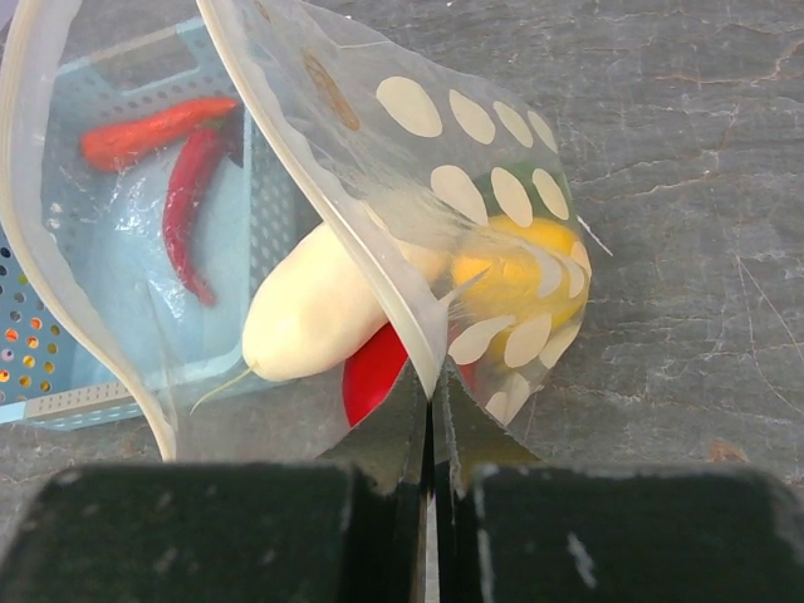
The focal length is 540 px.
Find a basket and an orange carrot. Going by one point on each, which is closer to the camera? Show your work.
Basket: at (27, 377), depth ≈ 37.8 cm
Orange carrot: at (116, 145), depth ≈ 46.7 cm
Compare the depths: 37.8 < 46.7
Answer: basket
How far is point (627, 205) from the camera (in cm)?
36.3
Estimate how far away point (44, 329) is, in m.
0.401
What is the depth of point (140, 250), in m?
0.437
